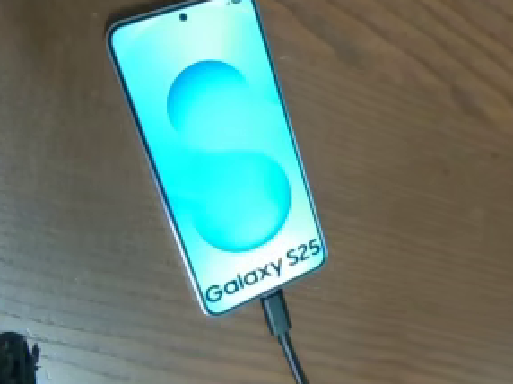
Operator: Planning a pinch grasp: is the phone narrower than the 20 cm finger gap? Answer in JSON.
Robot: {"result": true}
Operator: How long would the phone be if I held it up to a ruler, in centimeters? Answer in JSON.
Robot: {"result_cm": 14.4}
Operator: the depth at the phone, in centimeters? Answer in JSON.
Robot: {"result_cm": 25.7}
